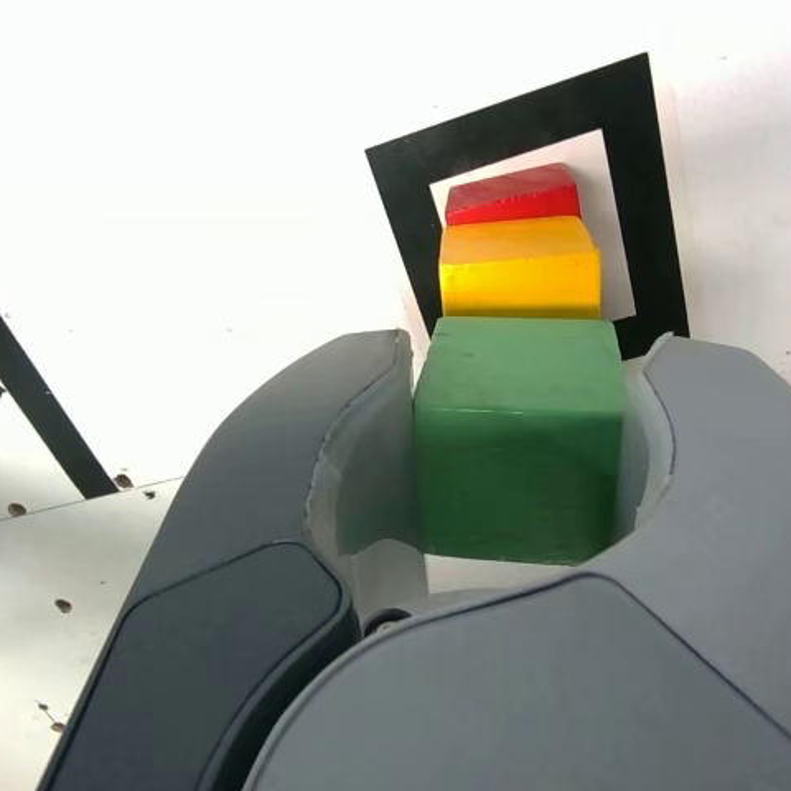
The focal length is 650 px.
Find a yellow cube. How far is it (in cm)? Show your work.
Position in the image: (513, 267)
Edge pixels: (440, 266), (599, 266)
Span in the image = 599 - 440 = 159 px
Physical span: about 3.8 cm
Distance from the camera = focal length * physical span / span in the image = 650 * 3.8 / 159 = 15.5 cm
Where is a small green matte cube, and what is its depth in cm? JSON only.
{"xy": [551, 485], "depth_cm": 11.6}
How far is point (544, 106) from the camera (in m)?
0.21
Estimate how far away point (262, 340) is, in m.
0.27
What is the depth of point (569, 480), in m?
0.12
